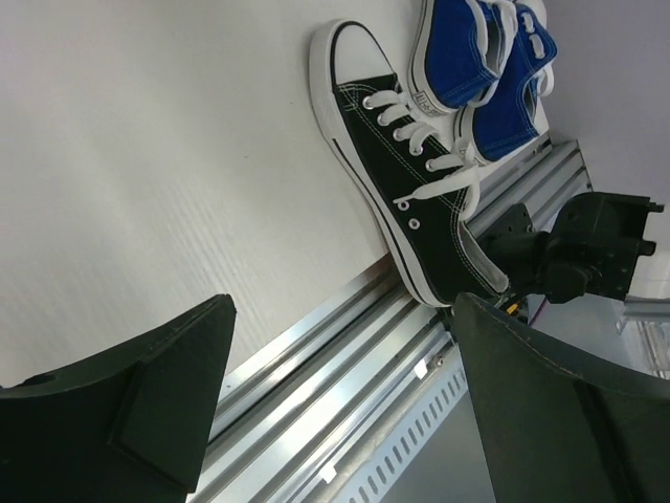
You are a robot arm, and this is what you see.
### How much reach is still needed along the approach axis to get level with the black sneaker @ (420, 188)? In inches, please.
Roughly 6.0 inches.

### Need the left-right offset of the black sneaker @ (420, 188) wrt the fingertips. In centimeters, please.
Right: 5.7 centimeters.

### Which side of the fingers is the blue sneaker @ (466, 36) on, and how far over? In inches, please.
Right: 4.3 inches.

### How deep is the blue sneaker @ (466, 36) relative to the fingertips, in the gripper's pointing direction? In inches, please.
Roughly 11.8 inches.

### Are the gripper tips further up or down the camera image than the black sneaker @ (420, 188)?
Down.

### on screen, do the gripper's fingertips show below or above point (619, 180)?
Below.

